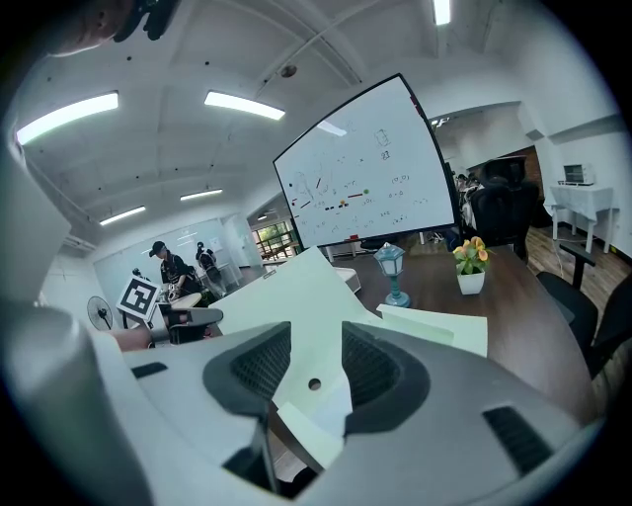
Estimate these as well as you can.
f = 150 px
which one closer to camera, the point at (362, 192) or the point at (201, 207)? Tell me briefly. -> I'd say the point at (362, 192).
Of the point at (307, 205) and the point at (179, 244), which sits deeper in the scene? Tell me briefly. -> The point at (179, 244).
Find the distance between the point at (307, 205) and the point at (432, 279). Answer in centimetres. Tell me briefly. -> Looks like 100.0 cm.
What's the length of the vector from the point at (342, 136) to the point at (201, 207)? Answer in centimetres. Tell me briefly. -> That's roughly 512.5 cm.
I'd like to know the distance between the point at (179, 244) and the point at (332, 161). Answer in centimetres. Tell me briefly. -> ~501.5 cm
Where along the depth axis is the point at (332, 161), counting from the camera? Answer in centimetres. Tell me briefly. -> Depth: 91.1 cm.
